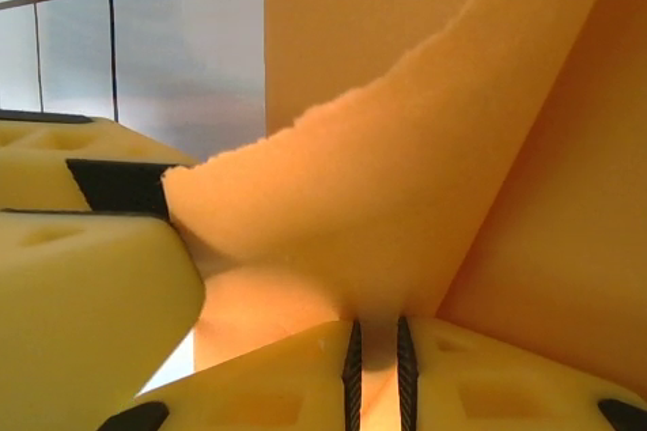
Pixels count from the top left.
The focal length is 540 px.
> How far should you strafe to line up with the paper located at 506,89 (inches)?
0.6 inches to the right
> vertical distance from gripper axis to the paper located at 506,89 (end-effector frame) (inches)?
1.9 inches up
